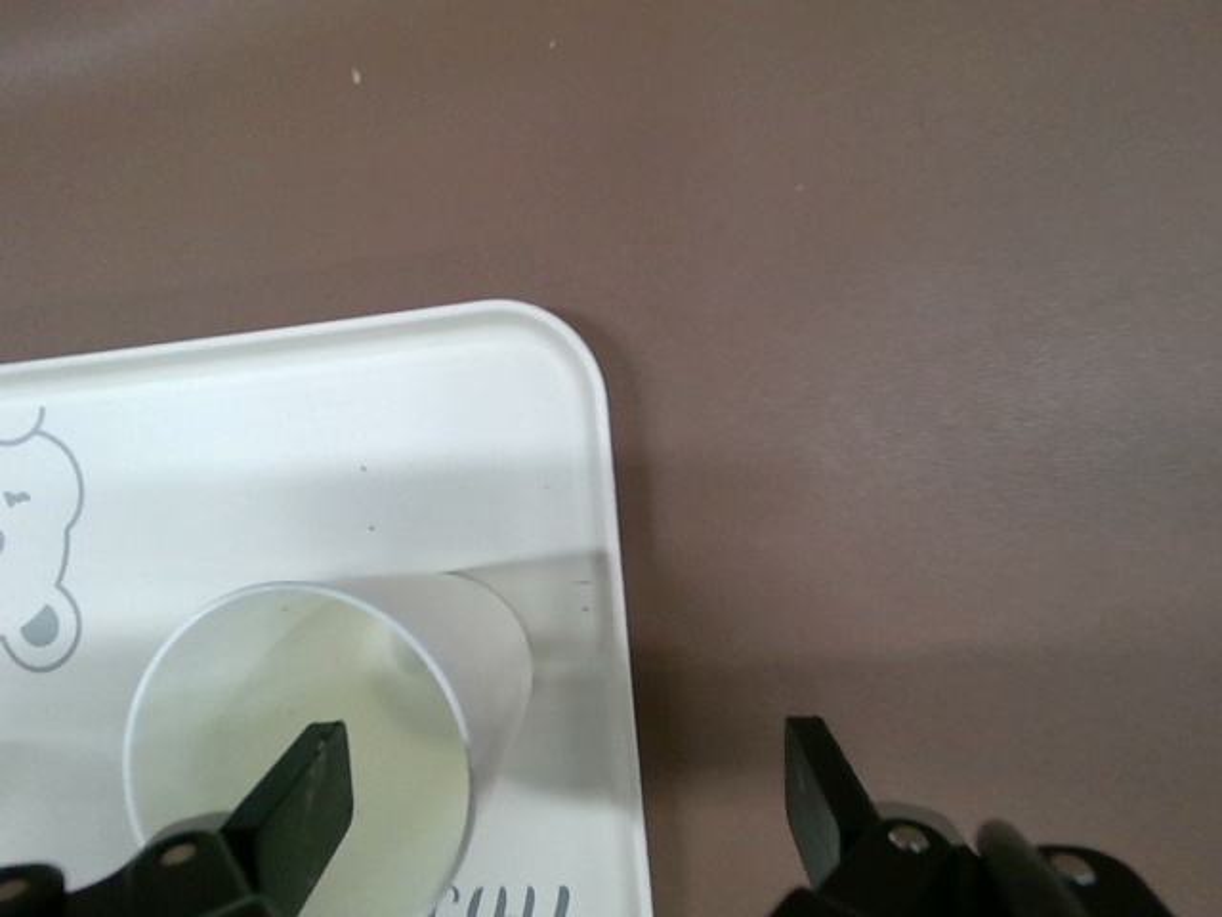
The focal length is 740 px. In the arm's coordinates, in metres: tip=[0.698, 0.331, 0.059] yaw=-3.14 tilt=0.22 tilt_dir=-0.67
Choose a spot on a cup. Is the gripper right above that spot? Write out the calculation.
Cup: pixel (455, 707)
Where the gripper would land: (610, 666)
Error right in the picture ≈ -0.018 m
Error up in the picture ≈ 0.010 m, after correcting for the viewing angle (in raw pixels, the point is below the landing spot)
Picture right, in the arm's axes = (cos(yaw), sin(yaw)) = (cos(-3.14), sin(-3.14)) = (-1.000, -0.002)
Picture up, in the arm's axes = (-sin(yaw), cos(yaw)) = (0.002, -1.000)
Move = error right × picture right + error up × picture up = -0.018 × (-1.000, -0.002) + 0.010 × (0.002, -1.000) = (0.018, -0.010) m
Target = tip + move = (0.698, 0.331) + (0.018, -0.010) = (0.716, 0.321) m
Distance to move = √(0.018² + (-0.010)²) = 0.021 m
Lined up (within 0.02 m)? 0.021 ≥ 0.02, so no
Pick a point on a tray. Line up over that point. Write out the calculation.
Tray: pixel (426, 440)
Where the gripper would land: (610, 666)
Error right in the picture ≈ -0.057 m
Error up in the picture ≈ 0.068 m
Picture right, in the arm's axes = (cos(yaw), sin(yaw)) = (cos(-3.14), sin(-3.14)) = (-1.000, -0.002)
Picture up, in the arm's axes = (-sin(yaw), cos(yaw)) = (0.002, -1.000)
Move = error right × picture right + error up × picture up = -0.057 × (-1.000, -0.002) + 0.068 × (0.002, -1.000) = (0.057, -0.068) m
Target = tip + move = (0.698, 0.331) + (0.057, -0.068) = (0.755, 0.263) m
Distance to move = √(0.057² + (-0.068)²) = 0.089 m
Lined up already (within 0.02 m)? 0.089 ≥ 0.02, so no
